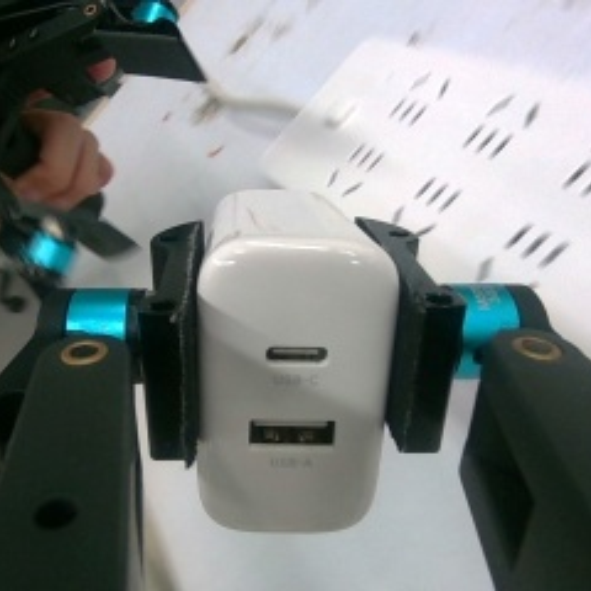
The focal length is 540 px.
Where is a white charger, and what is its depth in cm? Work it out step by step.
Position in the image: (299, 284)
Opposite edges: (200, 360), (387, 360)
Size in pixels = 387 - 200 = 187 px
Real size ≈ 3.3 cm
Distance from the camera = focal length * real size / size in pixels = 540 * 3.3 / 187 = 9.5 cm
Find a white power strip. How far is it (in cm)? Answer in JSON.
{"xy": [572, 190], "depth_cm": 16.1}
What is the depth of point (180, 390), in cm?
8.7
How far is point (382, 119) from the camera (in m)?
0.23
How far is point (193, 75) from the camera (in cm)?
20.6
